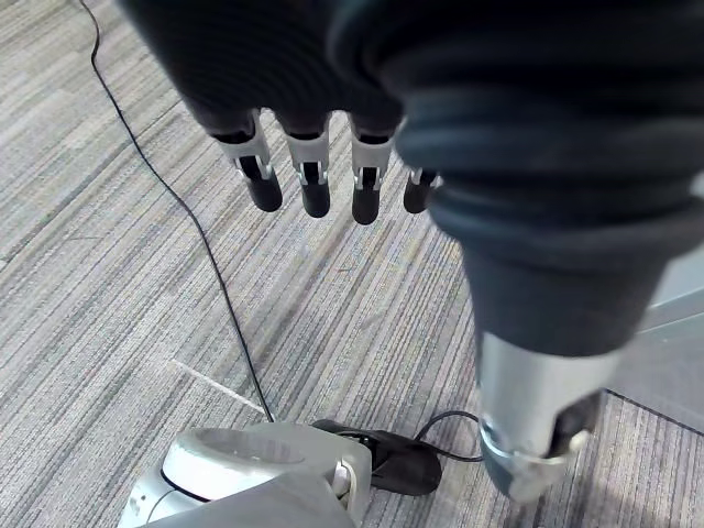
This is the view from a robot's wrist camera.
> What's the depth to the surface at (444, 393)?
51.5 cm.
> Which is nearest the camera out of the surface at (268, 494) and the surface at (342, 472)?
The surface at (268, 494).
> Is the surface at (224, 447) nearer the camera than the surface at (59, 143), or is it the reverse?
The surface at (224, 447).
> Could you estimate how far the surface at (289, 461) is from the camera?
23.8 cm.
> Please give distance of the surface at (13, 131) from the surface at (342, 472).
84.9 cm.
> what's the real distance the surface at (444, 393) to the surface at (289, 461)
33.4 cm.
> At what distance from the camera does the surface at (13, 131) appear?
62.0 cm.
